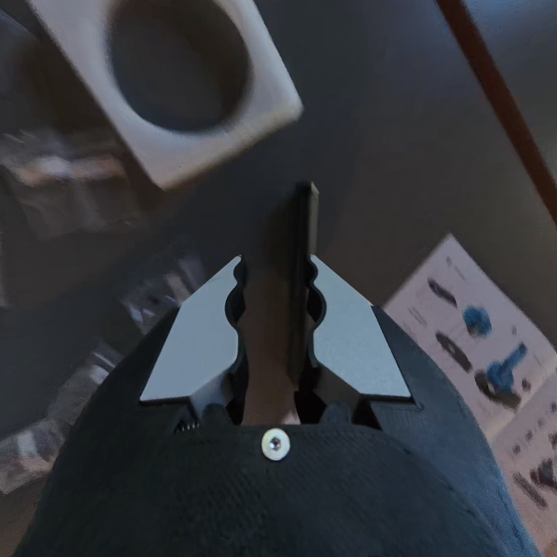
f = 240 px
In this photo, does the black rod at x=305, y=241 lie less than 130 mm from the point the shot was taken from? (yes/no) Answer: No.
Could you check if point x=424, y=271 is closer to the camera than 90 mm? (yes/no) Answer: No.
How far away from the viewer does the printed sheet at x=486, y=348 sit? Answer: Around 233 mm.
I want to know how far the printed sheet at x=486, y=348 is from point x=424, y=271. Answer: Around 103 mm.
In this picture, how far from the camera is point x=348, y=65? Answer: Around 181 mm.
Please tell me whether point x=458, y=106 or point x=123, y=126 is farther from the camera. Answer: Point x=458, y=106.
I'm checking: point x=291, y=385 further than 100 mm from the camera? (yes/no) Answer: Yes.
